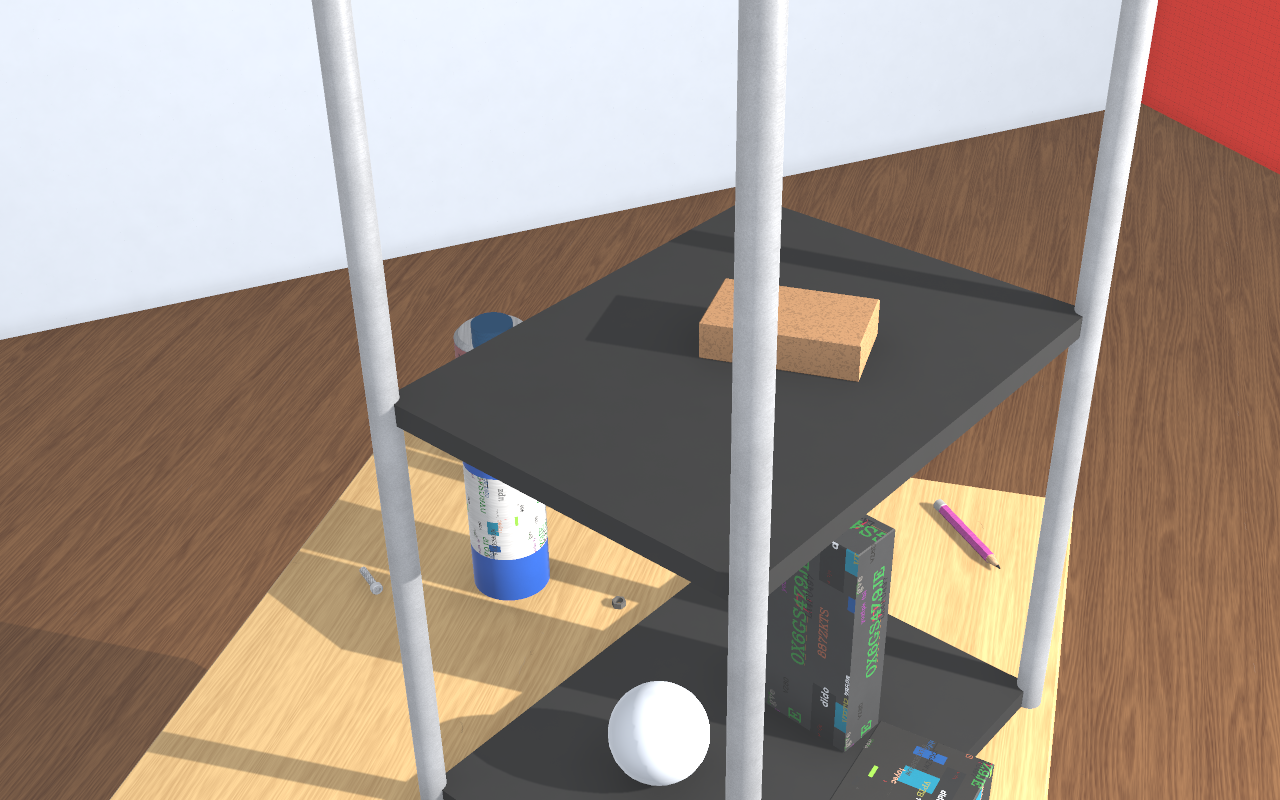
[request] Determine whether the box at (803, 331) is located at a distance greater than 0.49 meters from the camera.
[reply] Yes.
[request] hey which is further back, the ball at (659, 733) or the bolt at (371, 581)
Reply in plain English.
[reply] Comparing the ball at (659, 733) with the bolt at (371, 581), the object at greater depth is the bolt.
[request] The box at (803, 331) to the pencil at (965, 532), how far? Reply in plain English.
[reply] Measured in 3D, the distance from the box at (803, 331) to the pencil at (965, 532) is 0.44 meters.
